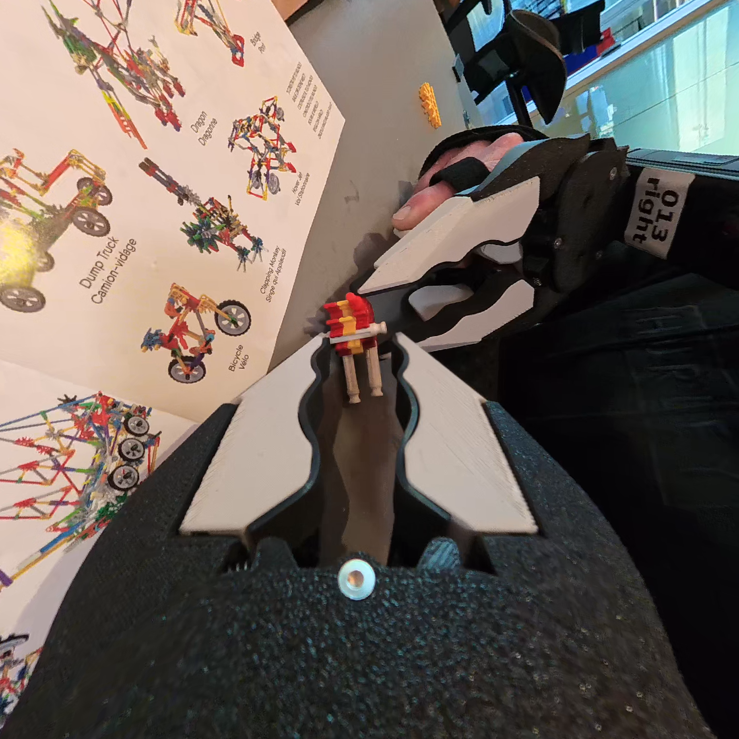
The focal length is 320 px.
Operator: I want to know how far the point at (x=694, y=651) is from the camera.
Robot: 17.7 cm
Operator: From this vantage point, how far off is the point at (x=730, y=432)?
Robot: 19.2 cm
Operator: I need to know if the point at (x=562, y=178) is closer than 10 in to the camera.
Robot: yes
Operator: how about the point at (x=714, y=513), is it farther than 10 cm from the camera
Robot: yes
